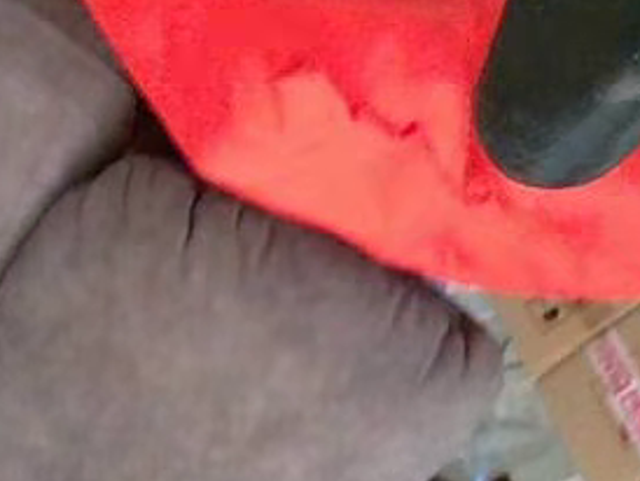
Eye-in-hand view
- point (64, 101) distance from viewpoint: 0.465 m
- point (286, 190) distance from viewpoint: 0.380 m
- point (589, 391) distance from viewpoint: 1.245 m
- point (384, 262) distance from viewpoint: 0.495 m
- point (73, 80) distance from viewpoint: 0.468 m
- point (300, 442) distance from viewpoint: 0.482 m
